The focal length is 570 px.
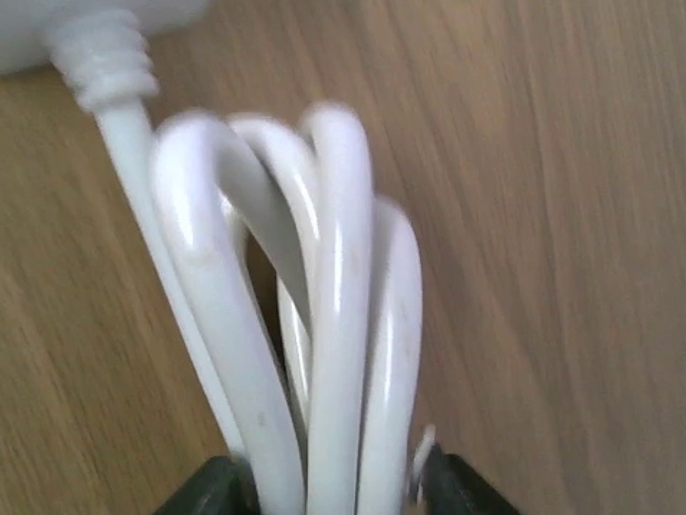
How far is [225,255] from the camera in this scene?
0.06m

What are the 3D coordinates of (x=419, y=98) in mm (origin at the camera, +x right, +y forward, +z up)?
(16, 118, 32)

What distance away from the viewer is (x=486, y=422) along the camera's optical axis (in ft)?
0.41

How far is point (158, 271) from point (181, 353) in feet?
0.06

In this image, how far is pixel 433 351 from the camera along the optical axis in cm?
12.0

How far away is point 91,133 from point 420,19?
0.07 m

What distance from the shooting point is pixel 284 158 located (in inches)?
3.01

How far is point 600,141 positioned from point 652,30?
3.3 centimetres

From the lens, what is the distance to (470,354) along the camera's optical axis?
124 mm

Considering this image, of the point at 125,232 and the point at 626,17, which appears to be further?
the point at 626,17

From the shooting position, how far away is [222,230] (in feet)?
0.21

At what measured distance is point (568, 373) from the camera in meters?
0.14

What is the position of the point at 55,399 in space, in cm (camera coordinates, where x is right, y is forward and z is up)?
(-4.8, 9.1, -2.3)

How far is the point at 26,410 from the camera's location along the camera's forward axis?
0.09 meters

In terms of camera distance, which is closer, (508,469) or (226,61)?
(226,61)

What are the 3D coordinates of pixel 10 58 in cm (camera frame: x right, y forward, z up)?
(-4.7, 8.0, 2.8)

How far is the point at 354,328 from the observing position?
0.07 m

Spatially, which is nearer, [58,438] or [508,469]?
[58,438]

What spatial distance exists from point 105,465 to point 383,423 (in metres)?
0.05

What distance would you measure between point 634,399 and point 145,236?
12.7 cm
